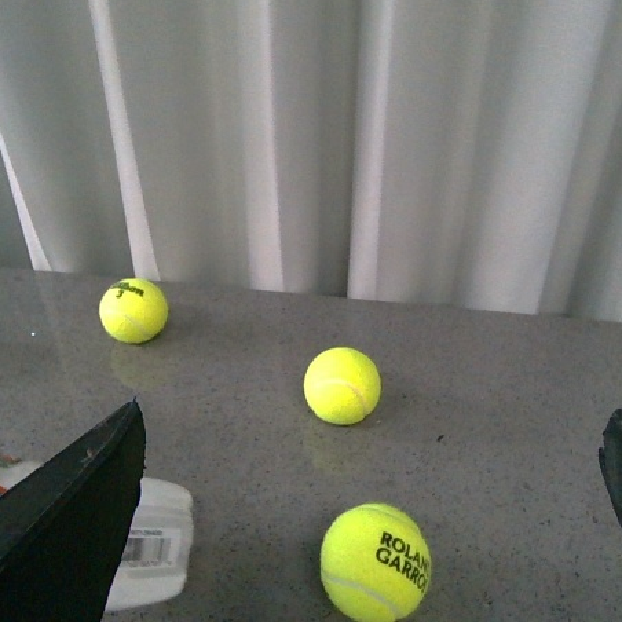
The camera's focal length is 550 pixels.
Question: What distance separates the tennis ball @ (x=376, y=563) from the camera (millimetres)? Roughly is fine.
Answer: ~305 millimetres.

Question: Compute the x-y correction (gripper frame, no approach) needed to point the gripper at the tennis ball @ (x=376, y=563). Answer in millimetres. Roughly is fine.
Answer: Right 23 millimetres and down 212 millimetres.

